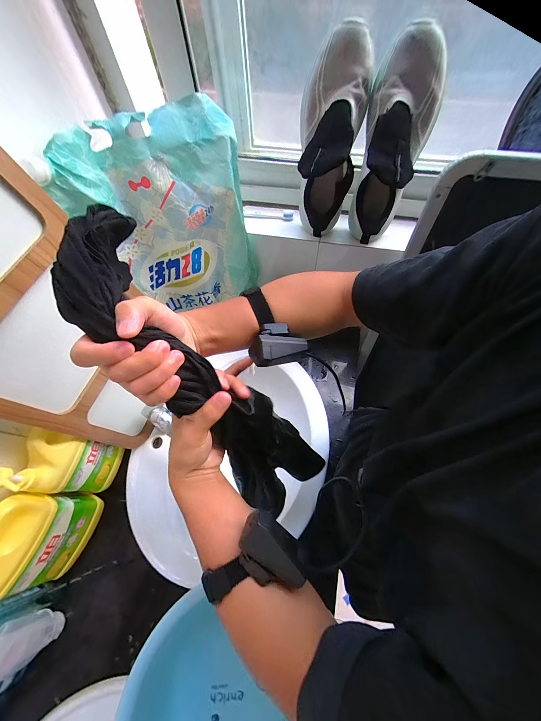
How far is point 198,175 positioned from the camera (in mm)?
473

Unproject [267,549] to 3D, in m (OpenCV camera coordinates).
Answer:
(-0.003, 0.171, 0.232)

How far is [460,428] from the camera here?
0.764 ft

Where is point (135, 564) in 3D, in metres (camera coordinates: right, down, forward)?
(-0.286, 0.433, 0.547)

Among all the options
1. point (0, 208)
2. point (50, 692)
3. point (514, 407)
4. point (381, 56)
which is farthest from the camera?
point (50, 692)

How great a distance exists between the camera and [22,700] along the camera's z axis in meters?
0.45

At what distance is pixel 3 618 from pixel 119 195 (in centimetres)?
74.0

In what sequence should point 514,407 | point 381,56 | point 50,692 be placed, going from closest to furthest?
point 514,407, point 381,56, point 50,692

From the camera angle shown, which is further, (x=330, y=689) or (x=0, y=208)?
(x=0, y=208)

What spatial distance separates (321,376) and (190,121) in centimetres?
58.6

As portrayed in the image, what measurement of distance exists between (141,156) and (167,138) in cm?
5.6

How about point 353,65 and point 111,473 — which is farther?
point 111,473

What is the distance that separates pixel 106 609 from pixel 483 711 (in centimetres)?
64.2

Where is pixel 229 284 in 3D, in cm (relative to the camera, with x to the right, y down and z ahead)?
(-10.2, -19.2, 64.8)

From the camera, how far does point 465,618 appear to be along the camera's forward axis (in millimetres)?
183

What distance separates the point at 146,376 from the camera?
0.23 meters

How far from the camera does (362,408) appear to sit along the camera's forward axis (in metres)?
0.62

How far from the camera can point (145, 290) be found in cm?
60.1

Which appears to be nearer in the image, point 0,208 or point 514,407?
point 514,407

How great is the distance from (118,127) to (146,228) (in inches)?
6.21

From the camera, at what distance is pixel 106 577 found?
536mm

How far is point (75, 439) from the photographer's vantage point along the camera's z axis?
47.2 cm

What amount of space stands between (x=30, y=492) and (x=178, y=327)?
419 mm
